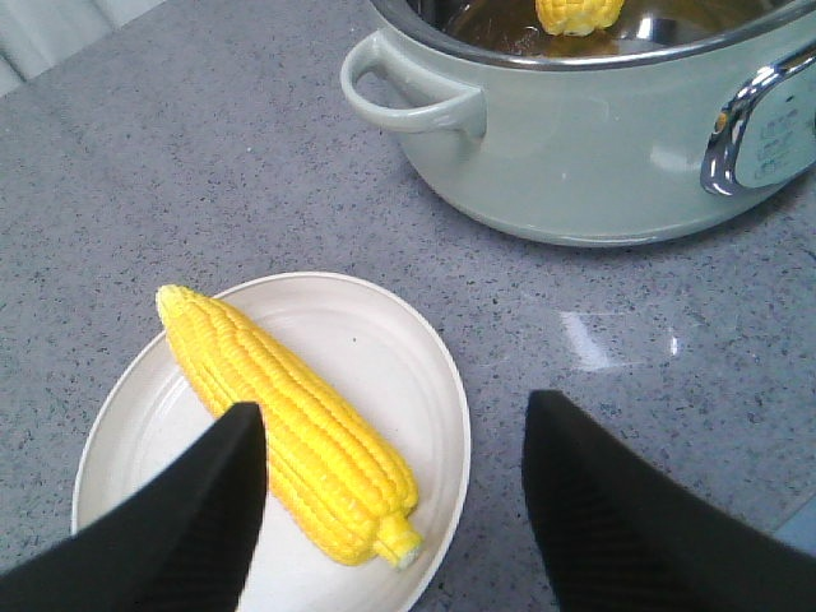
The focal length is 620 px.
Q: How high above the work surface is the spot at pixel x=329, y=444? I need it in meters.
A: 0.045 m
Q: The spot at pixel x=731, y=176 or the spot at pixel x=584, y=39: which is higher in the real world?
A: the spot at pixel x=731, y=176
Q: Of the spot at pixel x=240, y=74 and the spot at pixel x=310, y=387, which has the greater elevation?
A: the spot at pixel x=310, y=387
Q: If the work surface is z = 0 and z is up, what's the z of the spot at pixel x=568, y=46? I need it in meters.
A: 0.023 m
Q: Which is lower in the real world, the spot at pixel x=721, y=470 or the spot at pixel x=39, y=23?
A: the spot at pixel x=721, y=470
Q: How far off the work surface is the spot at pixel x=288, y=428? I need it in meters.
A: 0.047 m
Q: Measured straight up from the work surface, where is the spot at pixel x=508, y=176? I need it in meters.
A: 0.059 m
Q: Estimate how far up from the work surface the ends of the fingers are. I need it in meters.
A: 0.181 m
